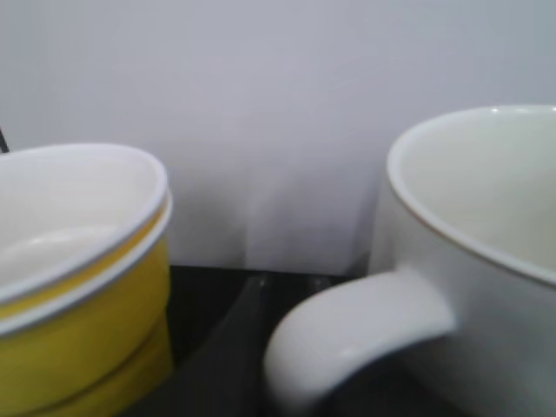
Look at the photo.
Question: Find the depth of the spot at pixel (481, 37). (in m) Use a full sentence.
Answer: Measured from the camera, the spot at pixel (481, 37) is 0.251 meters away.

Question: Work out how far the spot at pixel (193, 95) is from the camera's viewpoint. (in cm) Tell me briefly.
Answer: The spot at pixel (193, 95) sits 28.9 centimeters from the camera.

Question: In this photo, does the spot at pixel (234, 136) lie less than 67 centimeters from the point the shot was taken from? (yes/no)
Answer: yes

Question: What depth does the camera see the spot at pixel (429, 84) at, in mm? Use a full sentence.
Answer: In camera coordinates, the spot at pixel (429, 84) has a depth of 268 millimeters.

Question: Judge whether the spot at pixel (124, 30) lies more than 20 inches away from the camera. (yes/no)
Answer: no

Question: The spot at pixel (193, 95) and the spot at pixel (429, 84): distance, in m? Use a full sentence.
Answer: The vector from the spot at pixel (193, 95) to the spot at pixel (429, 84) has a length of 0.153 meters.

